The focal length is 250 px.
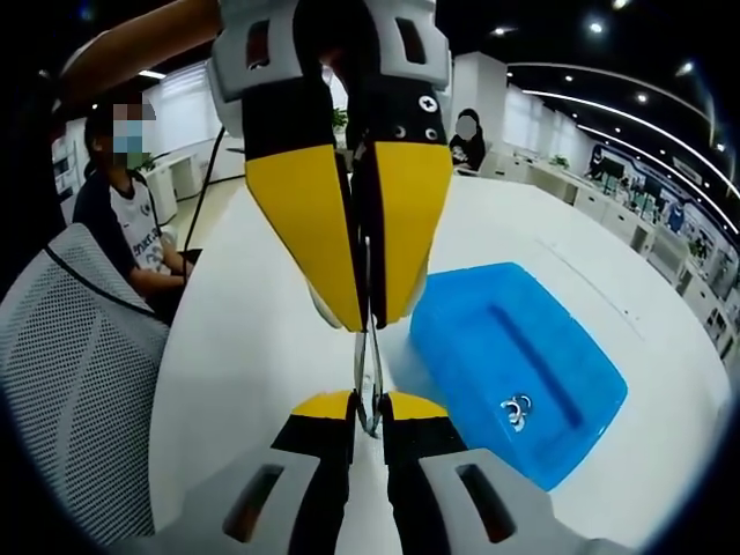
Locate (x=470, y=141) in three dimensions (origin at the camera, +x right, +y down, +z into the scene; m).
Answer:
(0.878, -1.275, 1.818)

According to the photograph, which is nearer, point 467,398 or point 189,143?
point 467,398

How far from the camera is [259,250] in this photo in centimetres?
30.4

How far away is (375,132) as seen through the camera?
2.03 inches

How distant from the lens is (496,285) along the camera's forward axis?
215mm

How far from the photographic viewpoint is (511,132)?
11.701ft

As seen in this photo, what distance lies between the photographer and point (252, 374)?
0.531 ft

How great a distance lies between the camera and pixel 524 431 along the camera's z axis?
4.96 inches

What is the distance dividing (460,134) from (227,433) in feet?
7.91

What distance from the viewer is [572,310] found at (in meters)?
0.23

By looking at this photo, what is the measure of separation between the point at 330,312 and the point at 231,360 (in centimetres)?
15.8

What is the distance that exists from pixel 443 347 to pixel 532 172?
10.590 feet

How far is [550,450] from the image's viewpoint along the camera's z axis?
0.11 meters

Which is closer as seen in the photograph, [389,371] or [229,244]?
[389,371]

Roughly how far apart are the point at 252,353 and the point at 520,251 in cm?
39.1

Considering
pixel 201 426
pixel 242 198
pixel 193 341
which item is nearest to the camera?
pixel 201 426

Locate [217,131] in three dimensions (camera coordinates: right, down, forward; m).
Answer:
(-2.589, -2.538, 2.896)
